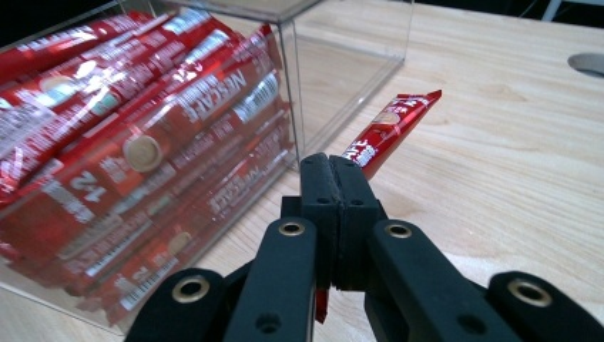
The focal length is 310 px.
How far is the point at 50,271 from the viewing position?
0.12 meters

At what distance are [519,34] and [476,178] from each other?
243 mm

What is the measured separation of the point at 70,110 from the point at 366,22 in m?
0.23

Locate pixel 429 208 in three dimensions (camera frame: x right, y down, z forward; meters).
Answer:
(0.082, 0.024, 0.198)

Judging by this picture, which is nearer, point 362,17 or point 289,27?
point 289,27

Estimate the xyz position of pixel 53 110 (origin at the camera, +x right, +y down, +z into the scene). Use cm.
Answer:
(-9.9, -2.4, 12.2)

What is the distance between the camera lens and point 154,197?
140 mm

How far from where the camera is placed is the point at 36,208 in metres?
0.10

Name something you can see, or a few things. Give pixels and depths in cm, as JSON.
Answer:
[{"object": "red sachet", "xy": [391, 131], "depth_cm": 15.3}]

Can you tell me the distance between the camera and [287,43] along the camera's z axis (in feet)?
0.52

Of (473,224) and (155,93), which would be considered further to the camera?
(473,224)

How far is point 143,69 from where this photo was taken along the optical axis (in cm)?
14.7

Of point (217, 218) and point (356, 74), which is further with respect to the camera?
point (356, 74)

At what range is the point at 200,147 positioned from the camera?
0.15 m

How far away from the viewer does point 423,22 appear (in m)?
0.39

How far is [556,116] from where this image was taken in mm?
248

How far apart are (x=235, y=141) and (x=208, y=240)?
6.3 centimetres

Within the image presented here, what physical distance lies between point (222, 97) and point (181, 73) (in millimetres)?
24
